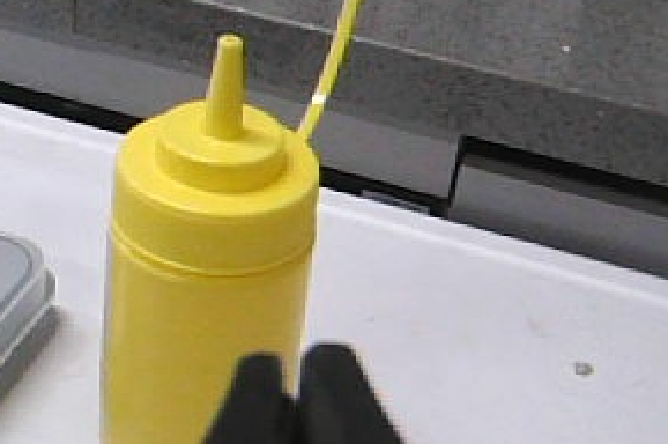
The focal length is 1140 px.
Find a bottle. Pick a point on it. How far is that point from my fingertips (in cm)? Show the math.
Where the fingertips would meet: pixel (322, 438), depth ≈ 11.7 cm
Bottle: pixel (216, 193), depth ≈ 32.1 cm
Ahead = object depth - fingertip depth = 32.1 - 11.7 = 20.4 cm
Right of the fingertips ≈ -2.5 cm
Down from the fingertips ≈ -1.3 cm
Straight-line distance = sqrt(ahead^2 + right^2 + down^2) = sqrt(20.4^2 + (-2.5)^2 + (-1.3)^2) = 20.6 cm
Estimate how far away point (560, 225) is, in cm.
60.9
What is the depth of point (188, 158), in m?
0.320
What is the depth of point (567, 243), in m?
0.612
